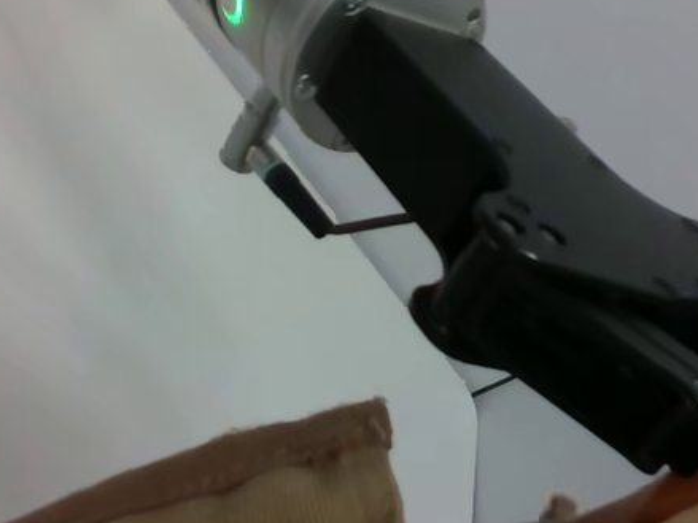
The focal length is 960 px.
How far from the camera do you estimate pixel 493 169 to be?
6.68 inches

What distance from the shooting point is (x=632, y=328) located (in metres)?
0.16

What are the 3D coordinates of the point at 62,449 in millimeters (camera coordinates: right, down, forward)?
(-113, 74, 389)

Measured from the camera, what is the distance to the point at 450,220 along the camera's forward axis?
179mm

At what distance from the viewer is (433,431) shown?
656 millimetres

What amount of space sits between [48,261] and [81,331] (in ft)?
0.11

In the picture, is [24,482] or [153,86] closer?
[24,482]

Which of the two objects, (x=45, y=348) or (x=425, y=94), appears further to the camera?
(x=45, y=348)

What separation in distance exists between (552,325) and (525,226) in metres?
0.02

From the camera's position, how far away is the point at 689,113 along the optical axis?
0.63 metres

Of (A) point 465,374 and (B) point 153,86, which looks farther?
(A) point 465,374

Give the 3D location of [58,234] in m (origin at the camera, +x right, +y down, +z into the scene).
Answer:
(-0.130, -0.012, 0.439)

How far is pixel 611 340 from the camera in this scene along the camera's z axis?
0.15m

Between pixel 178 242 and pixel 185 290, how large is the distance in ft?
0.10

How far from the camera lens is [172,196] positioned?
524mm

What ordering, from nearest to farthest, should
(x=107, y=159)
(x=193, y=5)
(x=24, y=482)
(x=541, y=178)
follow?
(x=541, y=178) → (x=24, y=482) → (x=107, y=159) → (x=193, y=5)

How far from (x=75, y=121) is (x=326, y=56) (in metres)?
0.31

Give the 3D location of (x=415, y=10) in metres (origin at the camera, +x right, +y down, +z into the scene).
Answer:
(0.014, -0.053, 0.203)

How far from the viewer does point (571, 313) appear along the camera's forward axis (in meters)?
0.16

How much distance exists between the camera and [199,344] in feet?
1.60

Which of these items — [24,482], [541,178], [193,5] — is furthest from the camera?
[193,5]
